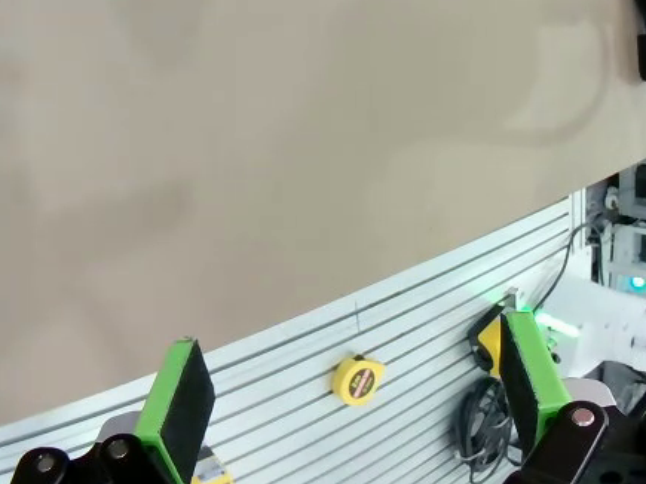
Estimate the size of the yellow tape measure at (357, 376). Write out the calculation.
True span ≈ 5.7 cm
Edge pixels: (345, 401), (366, 359)
Span in pixels = √((366 - 345)² + (401 - 359)²) = 47 px
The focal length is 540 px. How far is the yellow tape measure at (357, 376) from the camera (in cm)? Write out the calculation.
Depth = focal length · true span / span in pixels = 540 · 5.7 / 47 = 65.5 cm
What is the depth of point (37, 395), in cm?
29.6
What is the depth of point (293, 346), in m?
0.59
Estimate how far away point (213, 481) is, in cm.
48.6
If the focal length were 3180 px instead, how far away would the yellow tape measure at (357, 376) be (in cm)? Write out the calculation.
Depth = focal length · true span / span in pixels = 3180 · 5.7 / 47 = 385.7 cm
